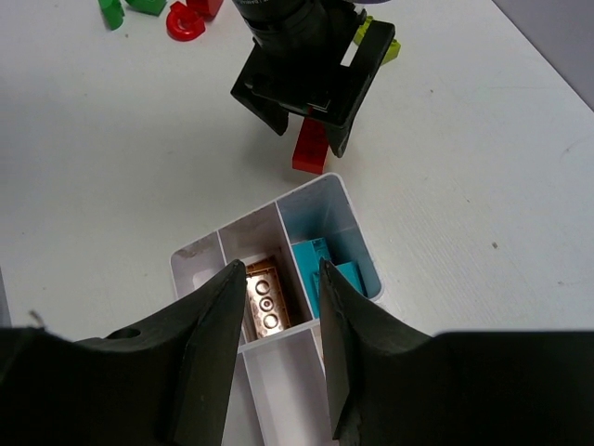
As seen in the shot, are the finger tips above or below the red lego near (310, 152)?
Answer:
below
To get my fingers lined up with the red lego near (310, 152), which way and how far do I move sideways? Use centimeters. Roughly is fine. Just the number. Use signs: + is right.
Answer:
2
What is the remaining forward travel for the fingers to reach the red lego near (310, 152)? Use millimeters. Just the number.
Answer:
201
